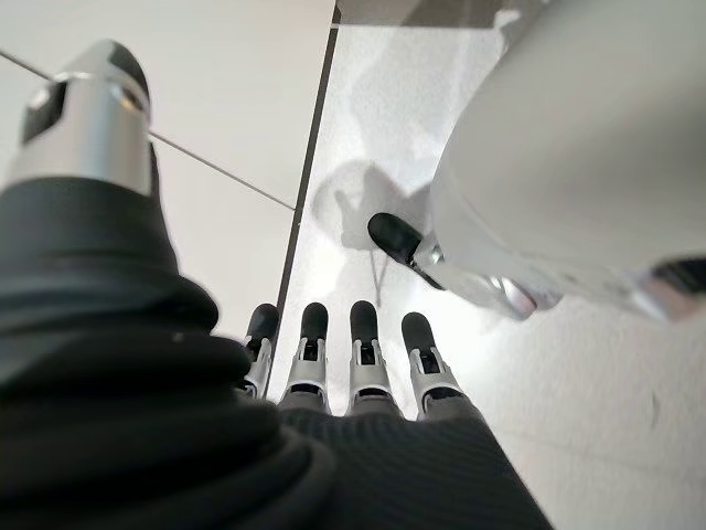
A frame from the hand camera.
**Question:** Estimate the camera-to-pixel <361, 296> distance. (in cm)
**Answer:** Pixel <361, 296> sits 65.4 centimeters from the camera.

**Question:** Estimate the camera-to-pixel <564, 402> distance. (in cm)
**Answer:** Pixel <564, 402> sits 56.7 centimeters from the camera.

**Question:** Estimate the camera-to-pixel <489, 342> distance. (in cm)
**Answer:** Pixel <489, 342> sits 59.8 centimeters from the camera.

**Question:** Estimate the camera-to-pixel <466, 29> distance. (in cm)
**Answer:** Pixel <466, 29> sits 66.8 centimeters from the camera.

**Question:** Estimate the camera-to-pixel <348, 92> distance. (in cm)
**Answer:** Pixel <348, 92> sits 68.8 centimeters from the camera.

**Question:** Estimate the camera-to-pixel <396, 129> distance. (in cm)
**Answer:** Pixel <396, 129> sits 66.9 centimeters from the camera.

